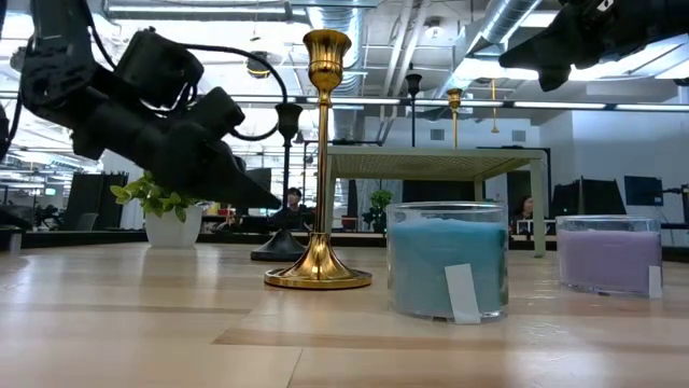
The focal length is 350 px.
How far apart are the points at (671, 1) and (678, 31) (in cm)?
3.6
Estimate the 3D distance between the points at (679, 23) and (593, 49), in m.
0.08
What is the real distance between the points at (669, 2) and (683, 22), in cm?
2.6
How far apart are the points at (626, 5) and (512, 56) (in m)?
0.11
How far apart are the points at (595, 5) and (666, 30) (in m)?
0.09
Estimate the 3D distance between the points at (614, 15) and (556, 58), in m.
0.06
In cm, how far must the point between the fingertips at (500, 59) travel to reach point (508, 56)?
1.0
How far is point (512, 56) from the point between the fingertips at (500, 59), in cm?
1.4
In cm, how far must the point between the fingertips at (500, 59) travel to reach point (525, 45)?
2.8
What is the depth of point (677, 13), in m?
0.35
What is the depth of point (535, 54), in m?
0.38
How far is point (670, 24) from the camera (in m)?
0.36
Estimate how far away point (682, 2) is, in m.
0.35
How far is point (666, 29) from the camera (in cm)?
36.1
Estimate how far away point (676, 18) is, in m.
0.35
